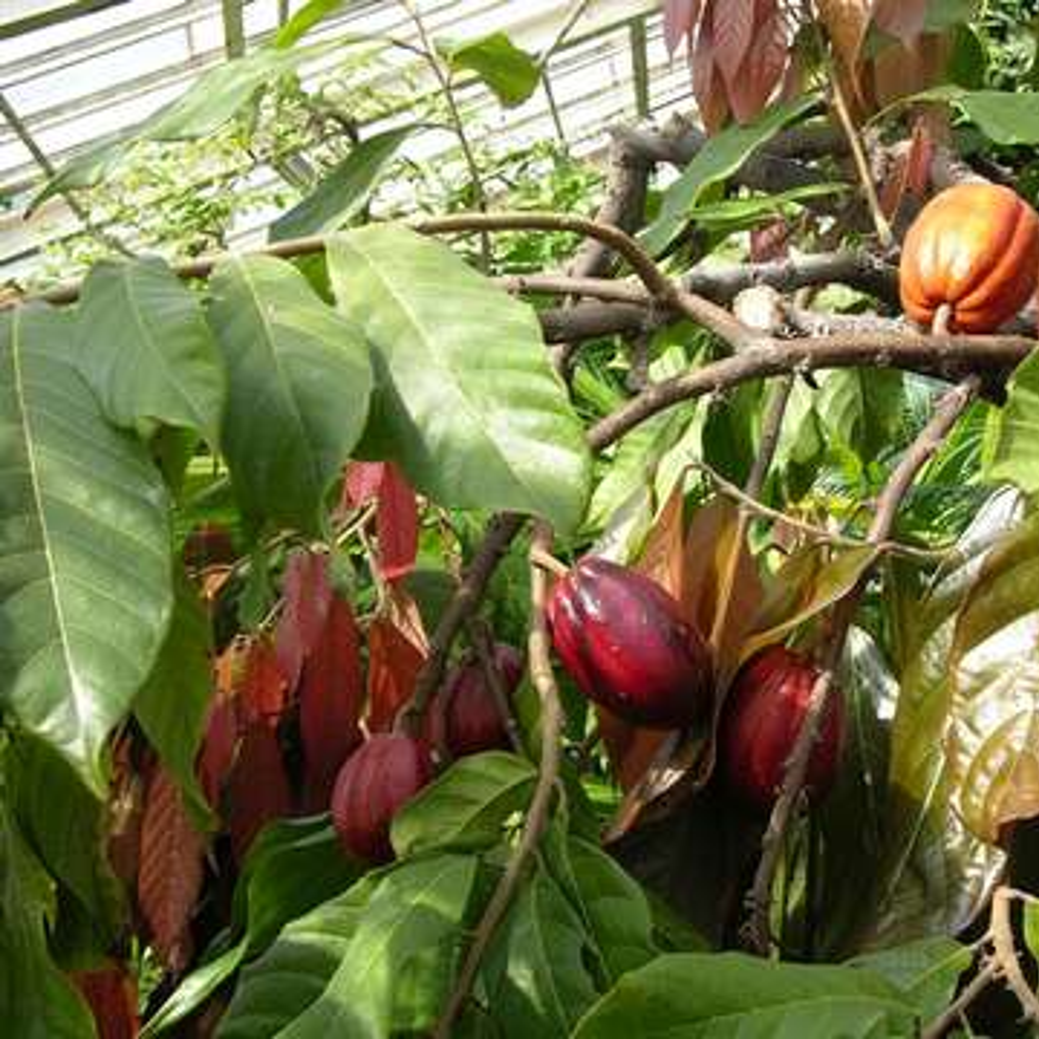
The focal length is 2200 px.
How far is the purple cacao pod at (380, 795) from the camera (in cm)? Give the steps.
Edges: (408, 733), (348, 853)
True size ~ 5.5 cm
Size in pixels = sqrt((408 - 348)**2 + (853 - 733)**2) = 134 px
Distance from the camera = focal length * true size / size in pixels = 2200 * 5.5 / 134 = 90.3 cm
